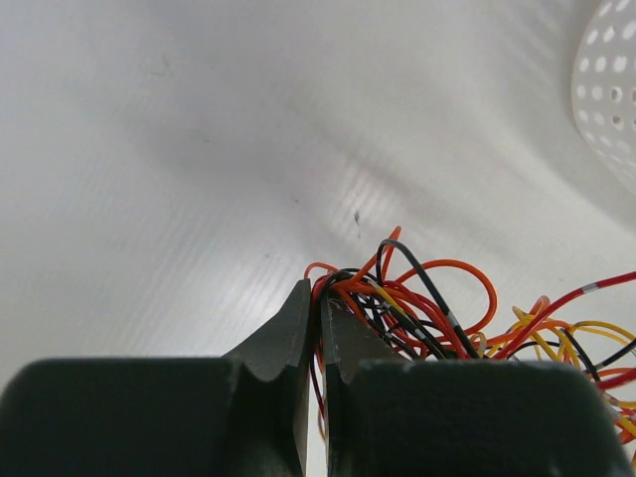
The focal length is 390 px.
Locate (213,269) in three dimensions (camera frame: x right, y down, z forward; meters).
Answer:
(-0.055, 0.013, 0.202)

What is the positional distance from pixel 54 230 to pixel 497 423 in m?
0.212

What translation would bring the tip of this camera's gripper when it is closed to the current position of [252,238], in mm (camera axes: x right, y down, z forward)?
(-33, -21, 49)

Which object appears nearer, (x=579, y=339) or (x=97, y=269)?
(x=97, y=269)

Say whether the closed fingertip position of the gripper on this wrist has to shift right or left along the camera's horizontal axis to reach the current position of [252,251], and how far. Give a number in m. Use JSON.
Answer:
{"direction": "left", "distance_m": 0.033}

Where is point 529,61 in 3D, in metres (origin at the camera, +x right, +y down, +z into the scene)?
(0.100, -0.088, 0.185)

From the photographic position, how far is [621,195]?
0.705 ft

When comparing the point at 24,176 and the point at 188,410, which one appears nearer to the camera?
the point at 188,410

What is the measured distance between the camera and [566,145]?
20.2 centimetres

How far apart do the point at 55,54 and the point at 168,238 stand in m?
0.091

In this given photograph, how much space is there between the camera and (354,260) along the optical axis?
0.209m

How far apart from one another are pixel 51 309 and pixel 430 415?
0.737ft

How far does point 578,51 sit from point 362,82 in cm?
10.4

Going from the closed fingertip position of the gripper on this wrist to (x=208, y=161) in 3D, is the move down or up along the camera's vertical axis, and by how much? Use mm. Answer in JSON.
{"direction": "up", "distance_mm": 56}

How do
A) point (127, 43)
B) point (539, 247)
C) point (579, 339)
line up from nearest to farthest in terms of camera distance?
1. point (127, 43)
2. point (539, 247)
3. point (579, 339)

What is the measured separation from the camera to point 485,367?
0.033 m

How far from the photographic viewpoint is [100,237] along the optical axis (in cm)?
18.9

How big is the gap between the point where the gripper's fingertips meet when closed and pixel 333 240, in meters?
0.058

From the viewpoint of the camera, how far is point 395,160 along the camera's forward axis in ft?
0.636

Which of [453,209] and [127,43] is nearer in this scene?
[127,43]

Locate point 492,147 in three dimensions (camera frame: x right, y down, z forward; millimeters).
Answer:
(88, -49, 197)

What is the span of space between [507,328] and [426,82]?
15.1 cm

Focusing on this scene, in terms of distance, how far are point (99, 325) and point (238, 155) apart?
4.63 inches

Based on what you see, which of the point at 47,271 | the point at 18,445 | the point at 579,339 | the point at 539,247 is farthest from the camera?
the point at 579,339

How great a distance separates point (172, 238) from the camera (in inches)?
7.63

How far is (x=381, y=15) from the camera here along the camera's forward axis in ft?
0.561

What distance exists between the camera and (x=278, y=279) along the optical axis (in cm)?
20.8
